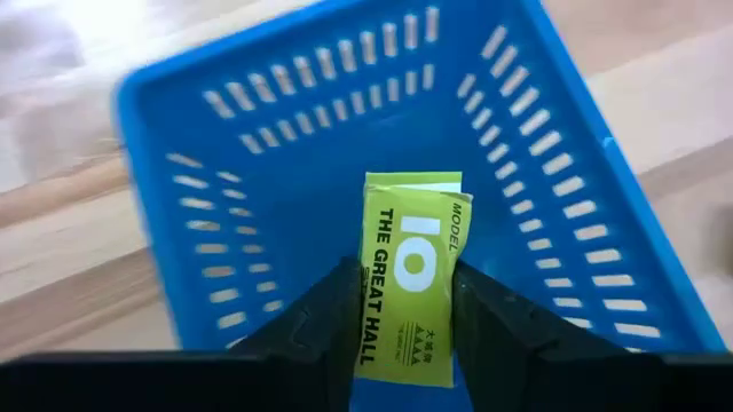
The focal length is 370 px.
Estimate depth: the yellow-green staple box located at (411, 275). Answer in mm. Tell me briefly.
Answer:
97mm or so.
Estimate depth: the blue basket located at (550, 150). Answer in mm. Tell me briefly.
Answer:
114mm or so.
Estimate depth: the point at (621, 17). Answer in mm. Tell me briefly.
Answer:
172mm or so.
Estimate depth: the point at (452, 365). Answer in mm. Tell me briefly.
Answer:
95mm or so.
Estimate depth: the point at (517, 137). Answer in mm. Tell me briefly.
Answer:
127mm or so.
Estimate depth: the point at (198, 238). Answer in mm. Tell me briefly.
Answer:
110mm or so.
